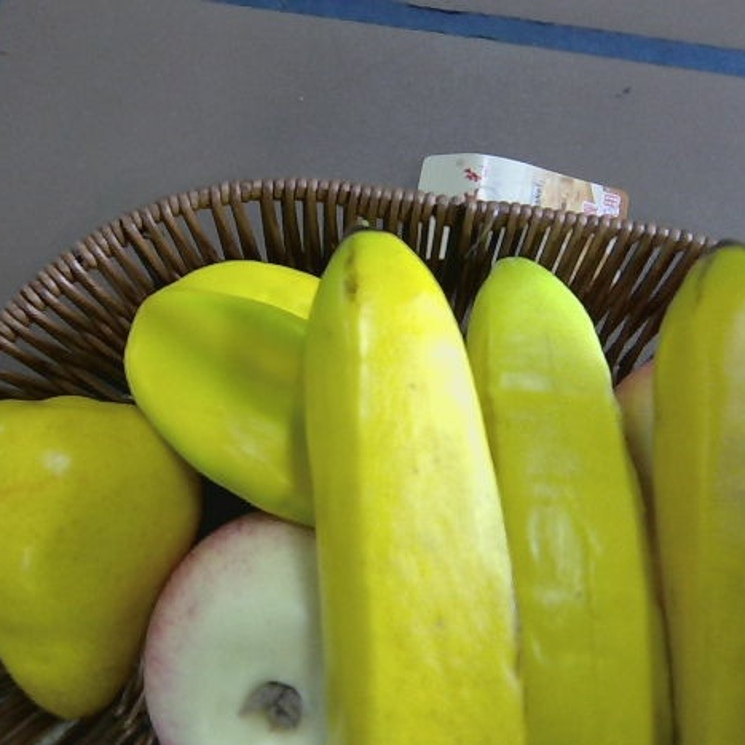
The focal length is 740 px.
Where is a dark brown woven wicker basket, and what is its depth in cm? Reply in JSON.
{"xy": [55, 342], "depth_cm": 24.0}
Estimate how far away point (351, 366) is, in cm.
14.9
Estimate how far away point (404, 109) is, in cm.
26.8
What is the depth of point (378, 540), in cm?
14.1
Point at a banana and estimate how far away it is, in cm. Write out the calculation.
Position in the image: (415, 589)
Edges: (314, 505), (497, 493)
Apparent span = √((497 - 314)² + (505 - 493)²) = 183 px
Real span ≈ 3.7 cm
Depth = focal length · real span / apparent span = 740 · 3.7 / 183 = 15.0 cm
